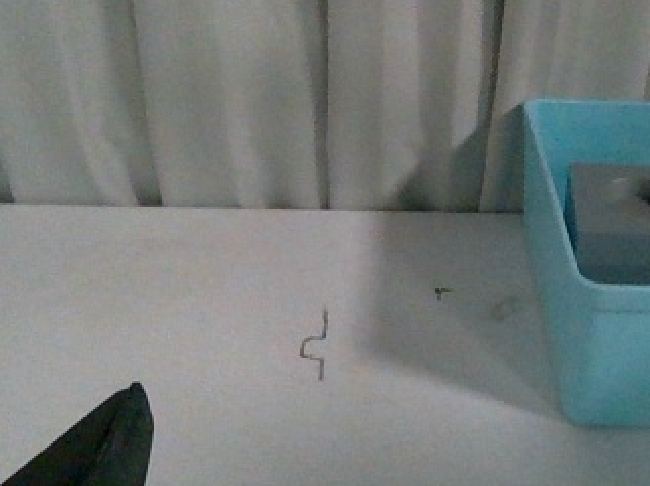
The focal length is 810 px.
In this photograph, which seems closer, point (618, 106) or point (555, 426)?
point (555, 426)

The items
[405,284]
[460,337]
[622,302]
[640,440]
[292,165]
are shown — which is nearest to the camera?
[622,302]

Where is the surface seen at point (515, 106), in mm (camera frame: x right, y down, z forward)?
(140, -100, 584)

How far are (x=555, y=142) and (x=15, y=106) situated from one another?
0.40 metres

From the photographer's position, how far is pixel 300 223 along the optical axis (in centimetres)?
64.5

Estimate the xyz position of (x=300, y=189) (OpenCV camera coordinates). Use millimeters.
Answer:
(-19, -43, 652)

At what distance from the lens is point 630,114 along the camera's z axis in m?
0.58

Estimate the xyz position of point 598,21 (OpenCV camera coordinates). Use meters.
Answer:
(0.189, -0.153, 0.542)

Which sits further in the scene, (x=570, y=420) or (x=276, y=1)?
(x=276, y=1)

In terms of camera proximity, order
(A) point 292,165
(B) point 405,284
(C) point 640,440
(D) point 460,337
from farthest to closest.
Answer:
(A) point 292,165, (B) point 405,284, (D) point 460,337, (C) point 640,440

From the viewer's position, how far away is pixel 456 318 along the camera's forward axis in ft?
1.76

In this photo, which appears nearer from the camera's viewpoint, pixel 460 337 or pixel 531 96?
pixel 460 337

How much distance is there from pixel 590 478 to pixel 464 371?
0.10 metres

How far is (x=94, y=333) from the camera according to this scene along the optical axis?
0.54 m

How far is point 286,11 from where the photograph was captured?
55.9 centimetres

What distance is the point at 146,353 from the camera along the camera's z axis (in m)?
0.52

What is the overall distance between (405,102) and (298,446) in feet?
0.88

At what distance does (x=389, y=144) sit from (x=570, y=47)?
15.1 cm

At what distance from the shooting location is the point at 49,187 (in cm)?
66.1

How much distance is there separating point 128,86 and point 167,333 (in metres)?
0.19

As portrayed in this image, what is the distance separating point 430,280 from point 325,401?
137mm

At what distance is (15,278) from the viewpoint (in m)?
0.59

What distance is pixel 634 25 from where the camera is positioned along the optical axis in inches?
21.43
